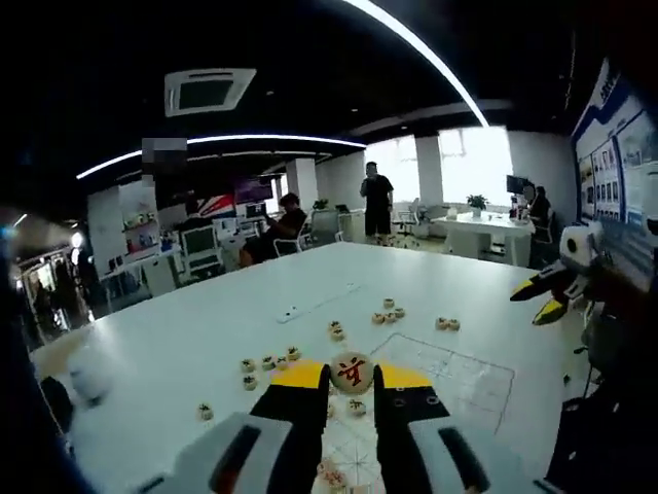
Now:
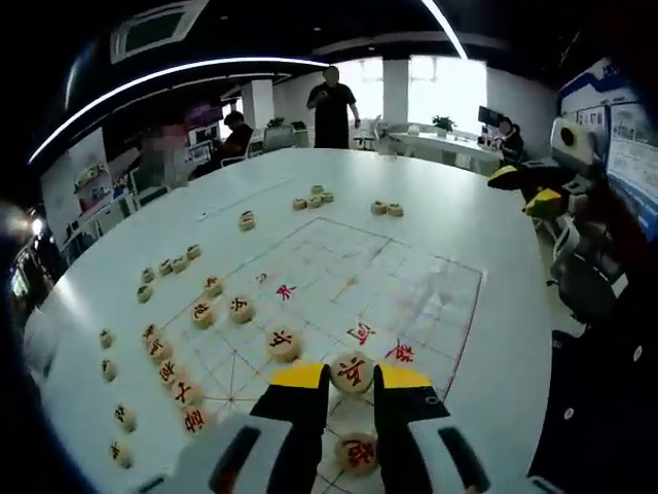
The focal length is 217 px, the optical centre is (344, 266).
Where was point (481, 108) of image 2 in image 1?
[508, 177]
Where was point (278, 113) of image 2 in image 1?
[321, 194]
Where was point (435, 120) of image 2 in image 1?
[469, 200]
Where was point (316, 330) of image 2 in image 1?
hidden
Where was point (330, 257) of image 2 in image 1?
[412, 370]
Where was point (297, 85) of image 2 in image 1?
[337, 165]
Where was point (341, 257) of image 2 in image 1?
[420, 370]
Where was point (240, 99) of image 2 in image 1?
[284, 175]
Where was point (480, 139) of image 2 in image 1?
[512, 212]
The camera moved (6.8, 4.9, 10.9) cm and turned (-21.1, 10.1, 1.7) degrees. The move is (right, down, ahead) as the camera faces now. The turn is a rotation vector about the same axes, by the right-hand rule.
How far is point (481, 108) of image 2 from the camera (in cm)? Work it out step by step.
Same point in image 1: (508, 177)
Lens distortion: too large to triangulate
Depth by eye ≈ 246.5 cm
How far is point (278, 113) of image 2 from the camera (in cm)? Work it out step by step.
Same point in image 1: (321, 194)
Lens distortion: too large to triangulate
Depth by eye ≈ 503.2 cm
